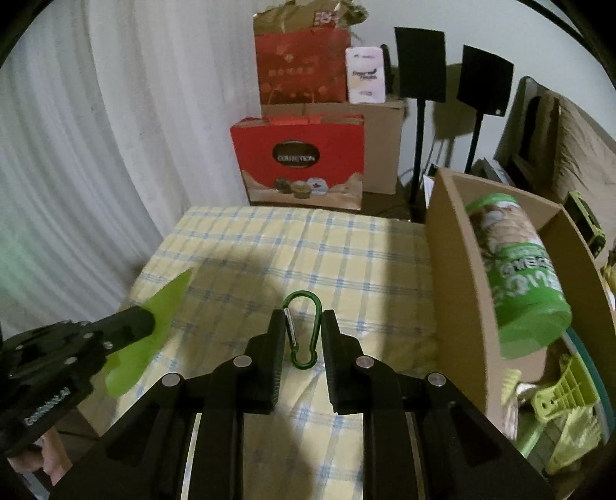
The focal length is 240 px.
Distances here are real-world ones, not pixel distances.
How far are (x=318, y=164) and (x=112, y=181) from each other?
440 mm

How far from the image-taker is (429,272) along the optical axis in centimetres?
24.7

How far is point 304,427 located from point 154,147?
0.41 metres

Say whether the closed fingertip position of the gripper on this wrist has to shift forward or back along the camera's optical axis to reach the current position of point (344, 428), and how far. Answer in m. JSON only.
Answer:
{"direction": "forward", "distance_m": 0.024}

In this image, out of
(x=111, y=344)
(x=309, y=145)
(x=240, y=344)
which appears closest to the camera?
(x=111, y=344)

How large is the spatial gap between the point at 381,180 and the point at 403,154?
385mm

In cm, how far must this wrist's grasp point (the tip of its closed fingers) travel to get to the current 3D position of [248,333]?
11.5

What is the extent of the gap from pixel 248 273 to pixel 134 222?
10.23 inches

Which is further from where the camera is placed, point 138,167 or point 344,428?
point 138,167

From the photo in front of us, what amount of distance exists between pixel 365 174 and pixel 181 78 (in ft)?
1.68

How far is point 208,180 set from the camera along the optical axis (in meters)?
0.45

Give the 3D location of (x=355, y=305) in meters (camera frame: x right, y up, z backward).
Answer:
(0.054, -0.051, -0.232)

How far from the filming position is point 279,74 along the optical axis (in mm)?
466

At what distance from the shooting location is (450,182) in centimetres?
21.0

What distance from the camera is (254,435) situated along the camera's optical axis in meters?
0.15

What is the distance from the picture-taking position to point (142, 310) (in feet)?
0.42

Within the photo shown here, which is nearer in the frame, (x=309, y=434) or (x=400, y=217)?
(x=309, y=434)

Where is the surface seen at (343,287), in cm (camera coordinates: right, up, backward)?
(4.4, -3.3, -24.9)

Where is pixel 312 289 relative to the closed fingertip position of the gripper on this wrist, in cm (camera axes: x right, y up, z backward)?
(1.0, 0.1, -12.2)

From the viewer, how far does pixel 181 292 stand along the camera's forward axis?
0.16 meters

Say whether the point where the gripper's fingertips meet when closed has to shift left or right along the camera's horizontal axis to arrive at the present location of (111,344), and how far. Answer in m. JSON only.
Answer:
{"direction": "left", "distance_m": 0.112}

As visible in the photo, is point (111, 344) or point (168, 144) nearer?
point (111, 344)

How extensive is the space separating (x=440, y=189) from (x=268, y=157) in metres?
0.44

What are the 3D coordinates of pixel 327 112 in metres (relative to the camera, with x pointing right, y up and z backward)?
(0.063, 0.351, -0.501)

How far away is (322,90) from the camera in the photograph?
0.48 metres

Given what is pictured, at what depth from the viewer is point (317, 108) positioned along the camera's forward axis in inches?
19.81

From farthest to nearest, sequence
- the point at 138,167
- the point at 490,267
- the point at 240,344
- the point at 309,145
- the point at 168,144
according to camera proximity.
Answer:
the point at 309,145, the point at 168,144, the point at 138,167, the point at 240,344, the point at 490,267
